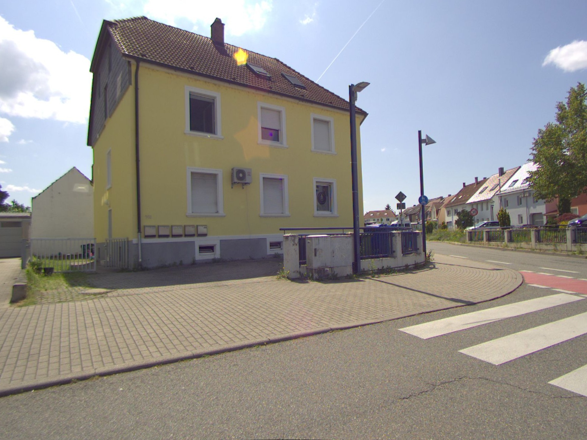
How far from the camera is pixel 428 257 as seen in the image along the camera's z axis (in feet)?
51.4

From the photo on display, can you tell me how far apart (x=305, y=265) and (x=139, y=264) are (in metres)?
6.20

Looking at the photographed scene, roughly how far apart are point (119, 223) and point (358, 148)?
12260mm

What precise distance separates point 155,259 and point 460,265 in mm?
10771

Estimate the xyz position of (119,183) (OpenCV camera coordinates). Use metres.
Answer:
(-6.68, -1.35, 13.83)

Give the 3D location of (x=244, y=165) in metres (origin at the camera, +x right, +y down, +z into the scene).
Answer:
(-2.00, -2.11, 14.69)

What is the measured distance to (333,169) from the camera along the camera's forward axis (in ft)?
59.8

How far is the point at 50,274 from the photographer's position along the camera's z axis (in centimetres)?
1053

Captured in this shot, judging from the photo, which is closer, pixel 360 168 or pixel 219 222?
pixel 219 222

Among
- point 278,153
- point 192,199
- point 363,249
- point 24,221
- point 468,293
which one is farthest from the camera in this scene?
point 24,221

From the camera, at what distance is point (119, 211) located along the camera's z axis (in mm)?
13955

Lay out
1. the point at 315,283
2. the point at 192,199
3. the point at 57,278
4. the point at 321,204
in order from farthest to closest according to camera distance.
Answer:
the point at 321,204, the point at 192,199, the point at 57,278, the point at 315,283

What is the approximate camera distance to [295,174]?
16.8 meters

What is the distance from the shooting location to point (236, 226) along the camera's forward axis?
1492cm

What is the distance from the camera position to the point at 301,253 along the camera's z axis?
1020cm

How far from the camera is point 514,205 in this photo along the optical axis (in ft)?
193

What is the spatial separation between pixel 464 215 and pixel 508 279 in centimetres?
6689

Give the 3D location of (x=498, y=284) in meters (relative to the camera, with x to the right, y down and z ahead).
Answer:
(4.81, 1.47, 8.52)

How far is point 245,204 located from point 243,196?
34cm

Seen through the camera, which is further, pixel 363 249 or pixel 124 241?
pixel 124 241

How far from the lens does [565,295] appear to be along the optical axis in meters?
7.45

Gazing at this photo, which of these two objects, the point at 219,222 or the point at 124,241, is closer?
the point at 124,241

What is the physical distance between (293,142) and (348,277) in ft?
29.7
